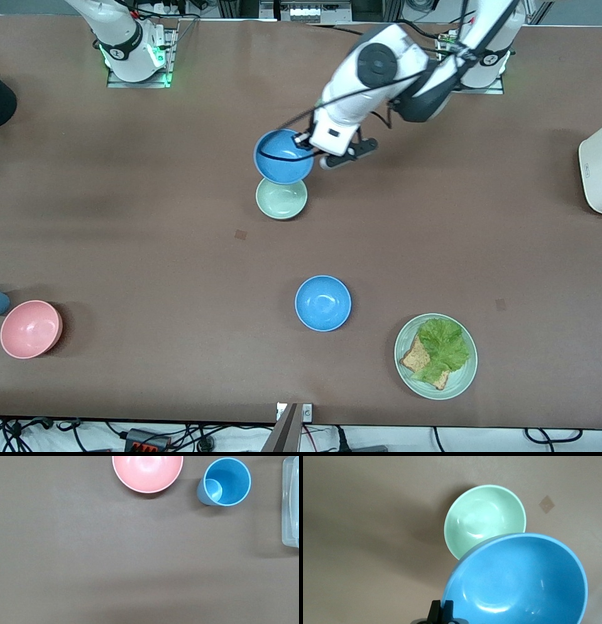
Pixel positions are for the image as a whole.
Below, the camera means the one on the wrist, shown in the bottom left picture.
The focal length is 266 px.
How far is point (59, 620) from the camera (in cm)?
57.1
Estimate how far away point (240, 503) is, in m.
0.567
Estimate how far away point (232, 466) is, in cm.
47.2
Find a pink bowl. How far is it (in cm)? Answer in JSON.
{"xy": [148, 456], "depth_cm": 54.3}
